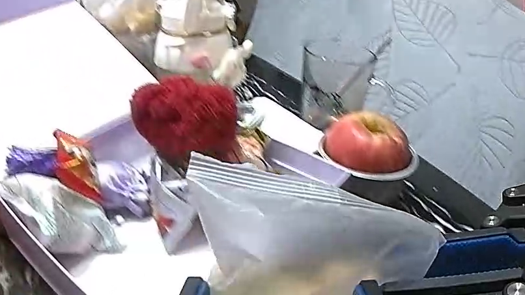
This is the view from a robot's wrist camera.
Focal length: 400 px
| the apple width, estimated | 7.9 cm. |
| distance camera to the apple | 34.2 cm. |
